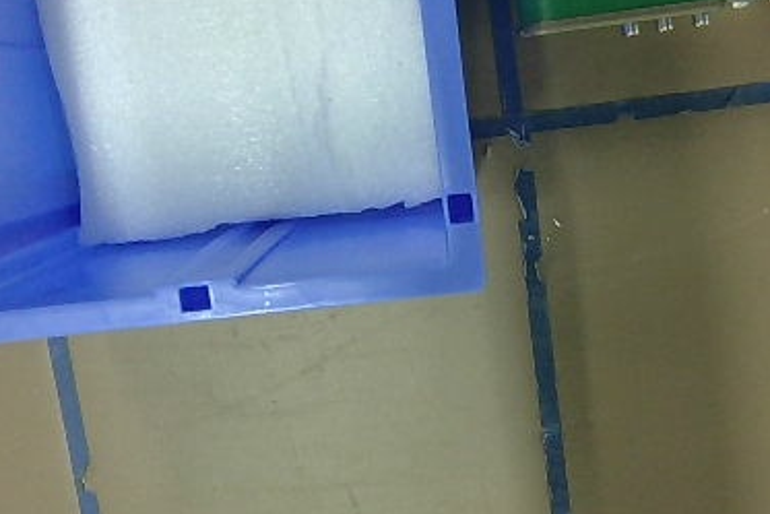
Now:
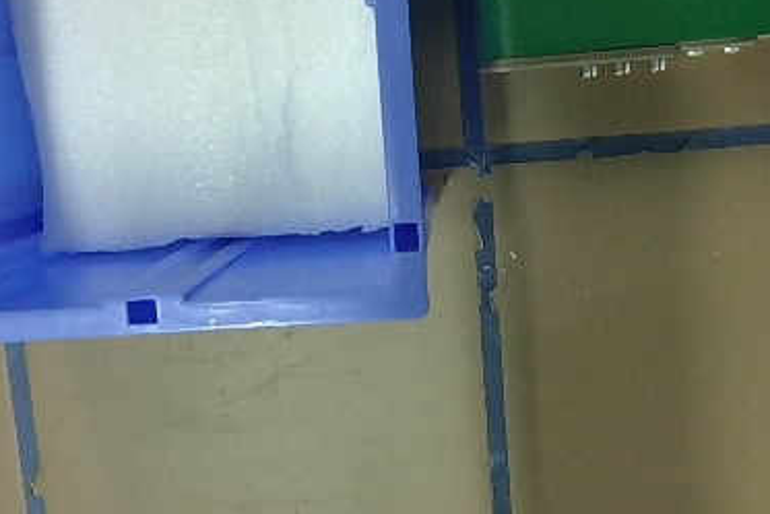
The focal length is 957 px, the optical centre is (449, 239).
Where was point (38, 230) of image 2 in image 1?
[76, 223]
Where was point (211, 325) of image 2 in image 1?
[264, 308]
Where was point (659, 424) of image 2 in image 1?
[713, 387]
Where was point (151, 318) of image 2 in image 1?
[205, 304]
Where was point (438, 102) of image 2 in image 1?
[473, 71]
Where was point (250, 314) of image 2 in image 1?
[304, 295]
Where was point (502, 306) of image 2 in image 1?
[549, 276]
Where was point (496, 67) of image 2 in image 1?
[537, 29]
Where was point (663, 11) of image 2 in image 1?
out of view
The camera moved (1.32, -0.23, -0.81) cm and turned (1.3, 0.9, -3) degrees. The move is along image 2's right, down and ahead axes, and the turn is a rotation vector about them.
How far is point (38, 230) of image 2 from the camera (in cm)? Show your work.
In image 1: (76, 223)
Lens distortion: small
Without the rotation = (76, 223) rotated by (-1.3, -0.9, 3) degrees = (60, 225)
Disparity in x = 60 - 38 = 22 px
Pixels from centre = 60 - 449 = -389 px
Depth = (focal length * move right - pixels from centre * move ahead) / disparity = (957 * 1.32 - (-389) * (-0.81)) / 22 = (1263.24 - 315.09) / 22 = 948.15 / 22 = 43.1 cm
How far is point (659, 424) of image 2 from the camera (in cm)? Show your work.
In image 1: (713, 387)
Lens distortion: small
Without the rotation = (713, 387) rotated by (-1.3, -0.9, 3) degrees = (689, 422)
Disparity in x = 689 - 659 = 30 px
Pixels from centre = 689 - 449 = 240 px
Depth = (focal length * move right - pixels from centre * move ahead) / disparity = (957 * 1.32 - 240 * (-0.81)) / 30 = (1263.24 - (-194.4)) / 30 = 1457.64 / 30 = 48.6 cm
